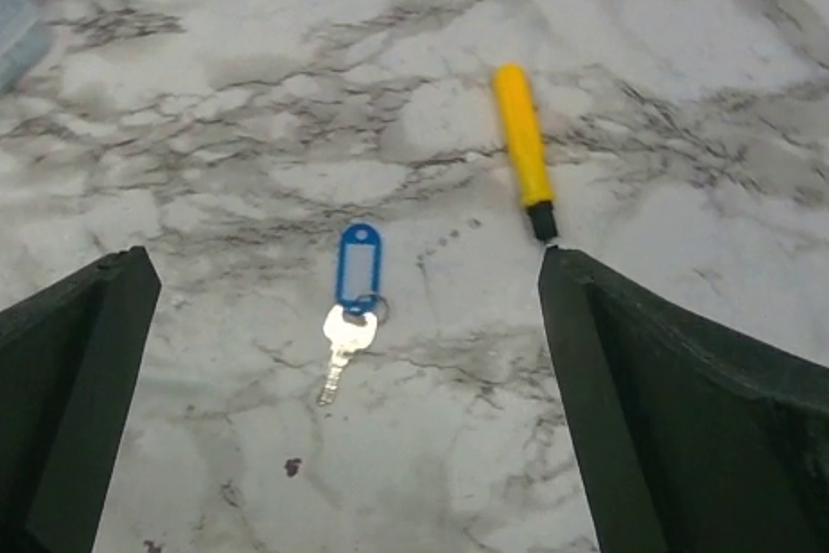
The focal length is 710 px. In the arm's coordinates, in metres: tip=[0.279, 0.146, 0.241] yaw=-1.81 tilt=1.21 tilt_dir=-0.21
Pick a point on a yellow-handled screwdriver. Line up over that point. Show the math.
Yellow-handled screwdriver: at (523, 146)
Where the gripper would land: (397, 362)
Offset right in the image ~ 0.070 m
Offset up in the image ~ 0.109 m
Image right, in the arm's axes = (cos(yaw), sin(yaw)) = (cos(-1.81), sin(-1.81)) = (-0.237, -0.972)
Image up, in the arm's axes = (-sin(yaw), cos(yaw)) = (0.972, -0.237)
Move = offset right * image right + offset up * image up = 0.070 * (-0.237, -0.972) + 0.109 * (0.972, -0.237) = (0.089, -0.094) m
Goal = tip + move = (0.279, 0.146) + (0.089, -0.094) = (0.368, 0.052) m
Distance to move = sqrt(0.089**2 + (-0.094)**2) = 0.129 m
Already lined up (within 0.02 m)? 0.129 >= 0.02, so no
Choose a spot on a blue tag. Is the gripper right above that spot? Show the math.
Blue tag: at (354, 272)
Where the gripper would land: (397, 362)
Offset right in the image ~ -0.022 m
Offset up in the image ~ 0.047 m
Image right, in the arm's axes = (cos(yaw), sin(yaw)) = (cos(-1.81), sin(-1.81)) = (-0.237, -0.972)
Image up, in the arm's axes = (-sin(yaw), cos(yaw)) = (0.972, -0.237)
Move = offset right * image right + offset up * image up = -0.022 * (-0.237, -0.972) + 0.047 * (0.972, -0.237) = (0.051, 0.010) m
Goal = tip + move = (0.279, 0.146) + (0.051, 0.010) = (0.330, 0.156) m
Distance to move = sqrt(0.051**2 + 0.010**2) = 0.052 m
Lined up (within 0.02 m)? 0.052 >= 0.02, so no
